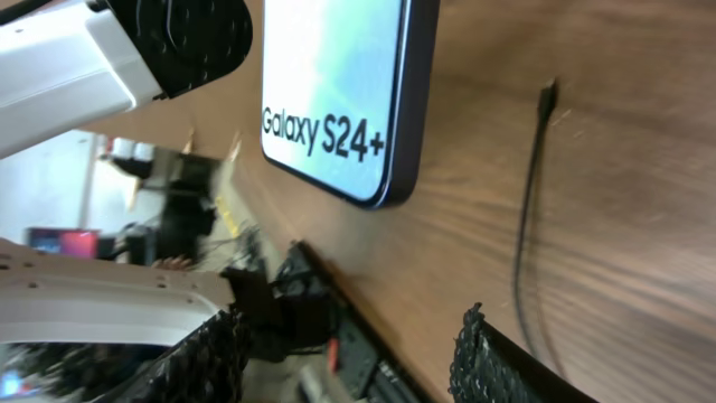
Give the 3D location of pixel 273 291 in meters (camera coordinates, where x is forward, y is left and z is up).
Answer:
(0.400, 0.090, -0.101)

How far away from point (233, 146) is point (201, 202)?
11.309 ft

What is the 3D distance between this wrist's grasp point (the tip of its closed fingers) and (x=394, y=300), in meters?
0.323

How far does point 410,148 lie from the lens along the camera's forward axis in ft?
0.243

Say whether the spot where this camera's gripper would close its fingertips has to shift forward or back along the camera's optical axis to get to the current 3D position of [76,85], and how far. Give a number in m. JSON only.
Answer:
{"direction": "forward", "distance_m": 0.098}

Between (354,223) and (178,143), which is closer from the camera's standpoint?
(354,223)

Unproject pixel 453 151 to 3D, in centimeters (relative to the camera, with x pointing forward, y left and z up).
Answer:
(36.7, -10.0, 4.9)

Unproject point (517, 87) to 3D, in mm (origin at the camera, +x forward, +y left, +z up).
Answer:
(320, -144, 99)

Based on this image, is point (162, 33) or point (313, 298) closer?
point (162, 33)

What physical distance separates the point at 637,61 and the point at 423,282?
0.255 meters

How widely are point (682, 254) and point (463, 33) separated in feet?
0.895

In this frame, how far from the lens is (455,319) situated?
340mm

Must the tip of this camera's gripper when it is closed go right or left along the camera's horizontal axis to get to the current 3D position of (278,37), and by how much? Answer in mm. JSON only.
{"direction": "left", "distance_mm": 23}

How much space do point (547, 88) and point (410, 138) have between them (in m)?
0.279

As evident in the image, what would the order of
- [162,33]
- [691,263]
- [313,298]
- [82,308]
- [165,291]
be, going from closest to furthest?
1. [162,33]
2. [691,263]
3. [82,308]
4. [165,291]
5. [313,298]

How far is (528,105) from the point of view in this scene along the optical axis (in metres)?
0.309

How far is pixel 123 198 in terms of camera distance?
3603 millimetres

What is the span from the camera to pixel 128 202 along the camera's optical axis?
363.3cm

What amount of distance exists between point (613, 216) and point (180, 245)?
4074 mm

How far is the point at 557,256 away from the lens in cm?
27.5

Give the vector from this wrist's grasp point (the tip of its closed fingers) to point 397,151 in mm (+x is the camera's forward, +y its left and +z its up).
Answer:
(-22, -9, 44)

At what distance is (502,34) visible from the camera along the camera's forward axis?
0.338 m

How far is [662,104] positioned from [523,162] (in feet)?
0.321

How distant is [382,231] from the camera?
437 millimetres

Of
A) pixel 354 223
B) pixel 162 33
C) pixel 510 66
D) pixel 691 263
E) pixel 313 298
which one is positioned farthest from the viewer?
pixel 354 223

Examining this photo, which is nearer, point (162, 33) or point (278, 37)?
point (278, 37)

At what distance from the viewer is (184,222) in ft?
12.663
